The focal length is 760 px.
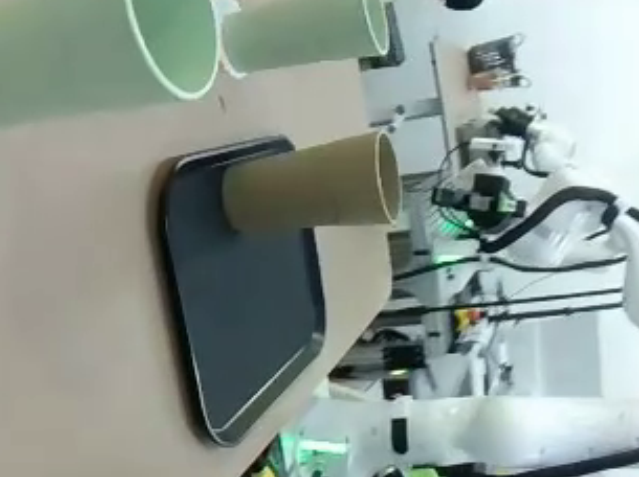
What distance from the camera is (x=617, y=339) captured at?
125.65 inches

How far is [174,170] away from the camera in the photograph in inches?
24.68

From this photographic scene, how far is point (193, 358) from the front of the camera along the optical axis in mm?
617

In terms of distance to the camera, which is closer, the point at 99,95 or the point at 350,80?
the point at 99,95

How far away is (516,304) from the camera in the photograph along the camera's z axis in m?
3.220

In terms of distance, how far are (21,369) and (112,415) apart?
0.103 m

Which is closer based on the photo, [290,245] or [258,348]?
[258,348]

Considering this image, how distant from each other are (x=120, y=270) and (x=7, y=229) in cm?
13.0

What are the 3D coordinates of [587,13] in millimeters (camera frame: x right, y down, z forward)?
(1336, -1082, 3474)

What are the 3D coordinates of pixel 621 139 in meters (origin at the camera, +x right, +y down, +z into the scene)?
(1.488, -0.479, 3.525)

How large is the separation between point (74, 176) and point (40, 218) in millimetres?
54

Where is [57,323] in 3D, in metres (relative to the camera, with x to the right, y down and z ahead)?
(-0.168, 0.055, 0.469)

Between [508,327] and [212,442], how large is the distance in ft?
8.978

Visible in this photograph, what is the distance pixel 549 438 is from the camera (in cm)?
105.6

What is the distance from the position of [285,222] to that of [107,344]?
235 millimetres

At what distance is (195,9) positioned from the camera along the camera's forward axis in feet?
1.209

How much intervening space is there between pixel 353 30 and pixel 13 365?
461mm

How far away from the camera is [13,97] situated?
1.127 ft

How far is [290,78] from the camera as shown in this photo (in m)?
1.020

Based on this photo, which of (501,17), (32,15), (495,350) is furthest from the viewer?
(501,17)

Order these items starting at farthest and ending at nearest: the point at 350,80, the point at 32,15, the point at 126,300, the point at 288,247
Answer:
the point at 350,80 → the point at 288,247 → the point at 126,300 → the point at 32,15

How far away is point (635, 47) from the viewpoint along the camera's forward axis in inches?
135.76

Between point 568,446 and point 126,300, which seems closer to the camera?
point 126,300
